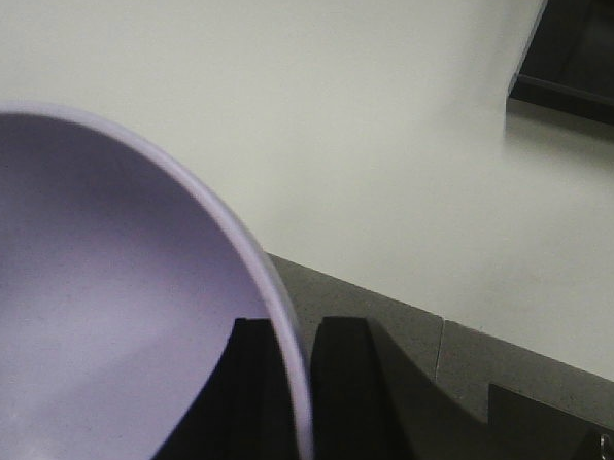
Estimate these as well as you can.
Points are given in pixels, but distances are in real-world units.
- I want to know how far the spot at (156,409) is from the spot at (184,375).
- 1.3 cm
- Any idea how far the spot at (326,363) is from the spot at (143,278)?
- 7.8 cm
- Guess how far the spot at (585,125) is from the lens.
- 56.5 cm
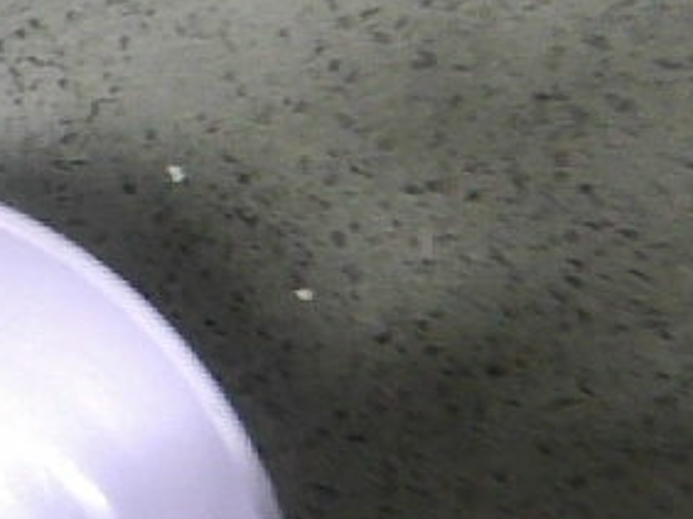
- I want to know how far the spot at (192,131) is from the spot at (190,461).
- 7.4 cm
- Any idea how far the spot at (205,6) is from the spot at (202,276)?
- 5.1 cm
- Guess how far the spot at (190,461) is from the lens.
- 17.4 cm
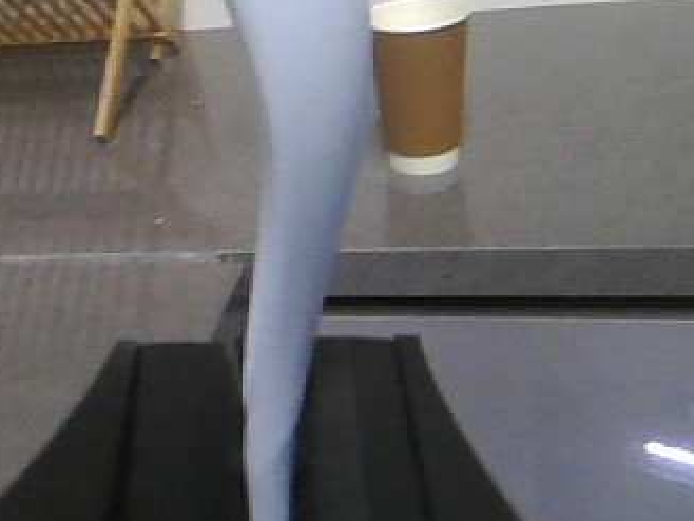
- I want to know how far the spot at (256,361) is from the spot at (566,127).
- 86.2 cm
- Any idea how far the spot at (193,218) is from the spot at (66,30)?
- 45.0 cm
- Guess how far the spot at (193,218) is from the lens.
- 85.0 cm
